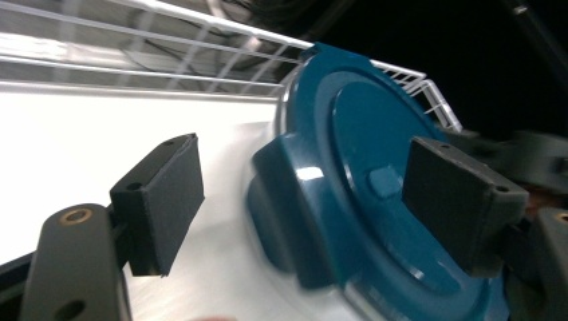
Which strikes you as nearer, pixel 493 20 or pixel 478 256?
pixel 478 256

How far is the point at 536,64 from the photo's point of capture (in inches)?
41.67

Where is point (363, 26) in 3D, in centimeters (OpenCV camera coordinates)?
(39.1, -66.4, 142.4)

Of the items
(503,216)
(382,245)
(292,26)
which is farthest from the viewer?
(292,26)

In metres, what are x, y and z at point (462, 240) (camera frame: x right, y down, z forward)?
(0.050, 0.022, 0.082)

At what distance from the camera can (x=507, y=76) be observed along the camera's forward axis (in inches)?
43.85

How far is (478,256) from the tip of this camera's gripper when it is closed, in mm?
64

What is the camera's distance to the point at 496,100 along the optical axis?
114.6cm

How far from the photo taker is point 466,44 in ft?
3.86

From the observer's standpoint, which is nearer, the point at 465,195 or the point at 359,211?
the point at 465,195

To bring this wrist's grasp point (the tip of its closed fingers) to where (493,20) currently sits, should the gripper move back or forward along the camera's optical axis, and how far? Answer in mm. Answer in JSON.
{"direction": "forward", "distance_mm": 1004}

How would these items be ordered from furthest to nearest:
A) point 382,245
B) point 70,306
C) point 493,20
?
point 493,20 → point 382,245 → point 70,306

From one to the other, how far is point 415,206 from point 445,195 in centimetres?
1.5

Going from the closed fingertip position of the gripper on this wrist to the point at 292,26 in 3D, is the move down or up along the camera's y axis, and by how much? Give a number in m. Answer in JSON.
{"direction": "up", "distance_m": 0.764}

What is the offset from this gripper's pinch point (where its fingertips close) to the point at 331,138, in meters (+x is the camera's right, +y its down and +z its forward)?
(0.016, -0.005, 0.017)

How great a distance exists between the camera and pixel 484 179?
0.248 feet

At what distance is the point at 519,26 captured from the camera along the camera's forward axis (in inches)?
42.01

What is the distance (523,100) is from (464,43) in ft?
1.04

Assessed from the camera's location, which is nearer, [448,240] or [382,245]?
[448,240]

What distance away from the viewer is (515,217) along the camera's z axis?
74 millimetres

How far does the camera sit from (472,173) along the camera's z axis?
0.08m

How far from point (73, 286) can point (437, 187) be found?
95mm

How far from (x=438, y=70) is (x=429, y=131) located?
1250mm

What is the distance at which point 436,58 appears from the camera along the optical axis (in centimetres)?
125.4

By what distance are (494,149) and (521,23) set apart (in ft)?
4.01

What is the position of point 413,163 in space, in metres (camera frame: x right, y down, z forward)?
(0.046, 0.001, 0.103)
